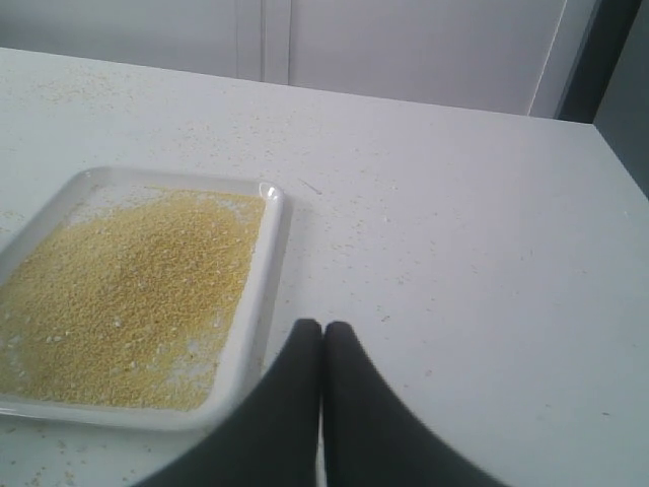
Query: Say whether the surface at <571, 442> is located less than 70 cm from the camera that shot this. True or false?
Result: True.
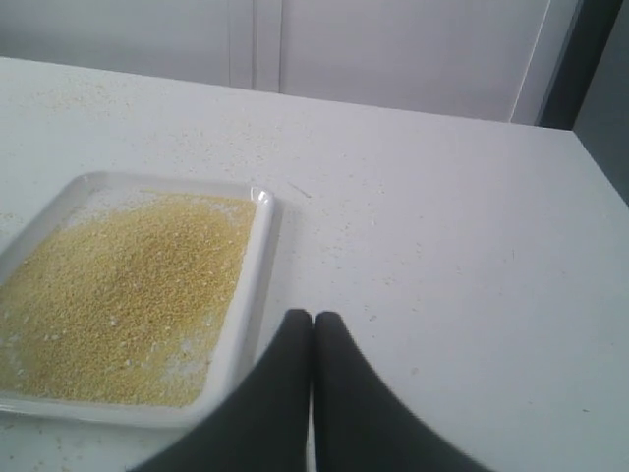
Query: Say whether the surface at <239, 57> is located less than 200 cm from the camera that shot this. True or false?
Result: True.
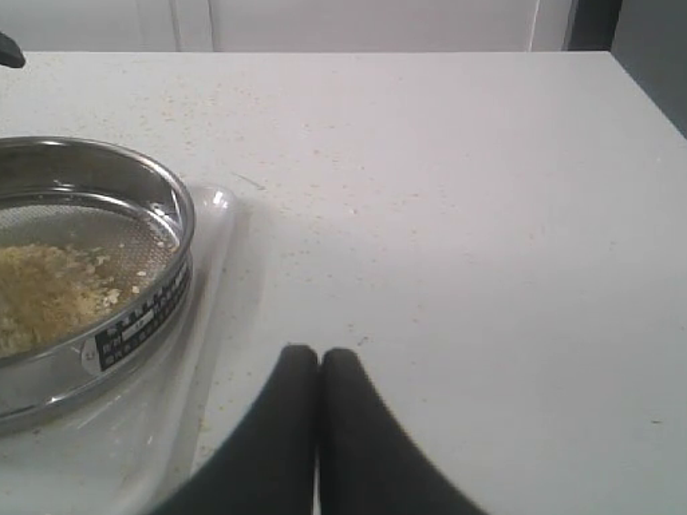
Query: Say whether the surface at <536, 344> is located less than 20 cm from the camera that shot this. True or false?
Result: False.
